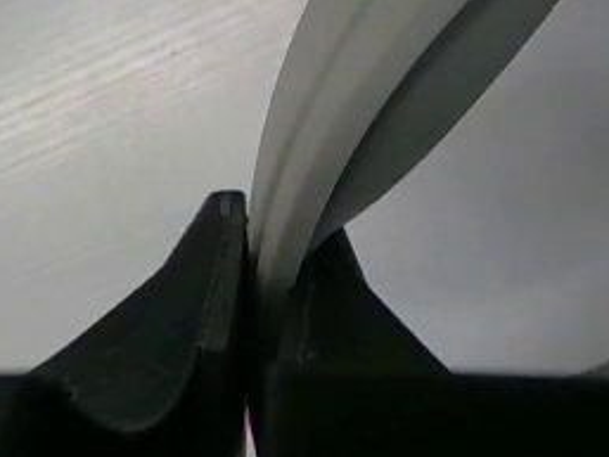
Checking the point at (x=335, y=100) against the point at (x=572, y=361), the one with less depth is the point at (x=335, y=100).
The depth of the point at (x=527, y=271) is 33.4 cm.
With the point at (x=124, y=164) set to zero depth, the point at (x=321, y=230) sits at -22.6 cm.
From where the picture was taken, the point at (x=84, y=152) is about 33.7 cm away.
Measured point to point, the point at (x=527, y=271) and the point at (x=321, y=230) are 23.7 cm apart.
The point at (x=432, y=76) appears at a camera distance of 10.4 cm.
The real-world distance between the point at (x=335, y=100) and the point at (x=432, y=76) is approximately 1.2 cm.
